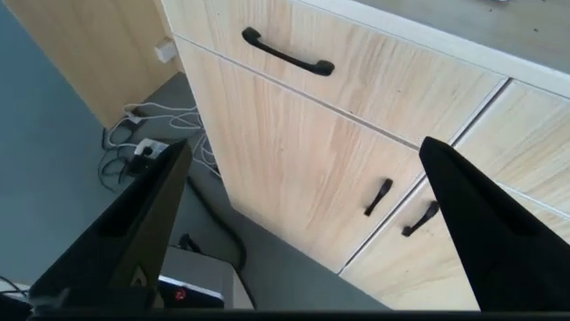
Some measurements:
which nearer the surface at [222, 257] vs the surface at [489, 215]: The surface at [489, 215]
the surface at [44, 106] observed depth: 147.3 centimetres
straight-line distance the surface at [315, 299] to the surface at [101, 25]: 126.8 centimetres
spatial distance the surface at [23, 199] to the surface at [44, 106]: 50.6 centimetres
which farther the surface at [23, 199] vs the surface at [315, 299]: The surface at [23, 199]
